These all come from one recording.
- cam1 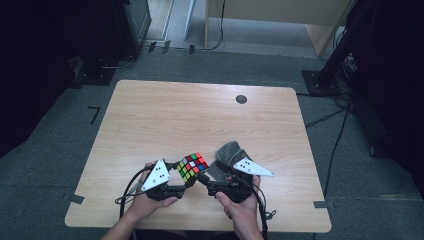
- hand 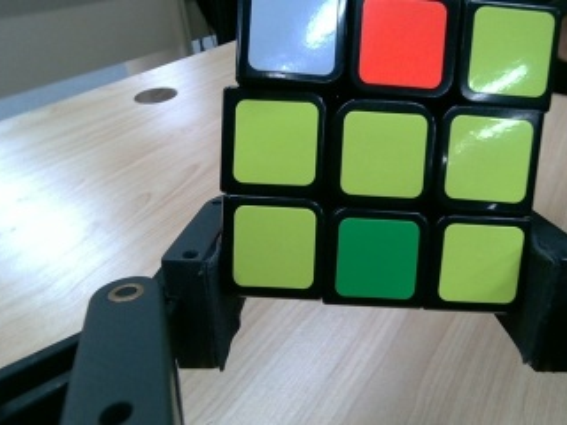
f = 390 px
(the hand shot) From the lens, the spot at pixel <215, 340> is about 7.9 centimetres away.
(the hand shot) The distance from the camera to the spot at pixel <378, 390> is 17.1 centimetres.
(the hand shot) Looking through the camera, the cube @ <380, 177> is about 7.6 centimetres away.
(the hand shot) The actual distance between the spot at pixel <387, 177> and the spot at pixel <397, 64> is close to 2.2 centimetres.
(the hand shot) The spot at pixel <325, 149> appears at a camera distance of 7.7 centimetres.
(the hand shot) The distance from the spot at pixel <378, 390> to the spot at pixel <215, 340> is 12.0 centimetres.
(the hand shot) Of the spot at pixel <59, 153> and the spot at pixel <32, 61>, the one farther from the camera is the spot at pixel <32, 61>.
